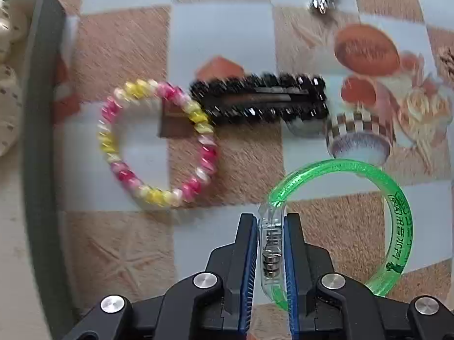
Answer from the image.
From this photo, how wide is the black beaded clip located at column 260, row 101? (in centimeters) 2.8
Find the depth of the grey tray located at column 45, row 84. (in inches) 5.4
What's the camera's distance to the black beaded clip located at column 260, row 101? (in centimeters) 17.1
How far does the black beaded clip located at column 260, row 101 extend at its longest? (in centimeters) 7.7
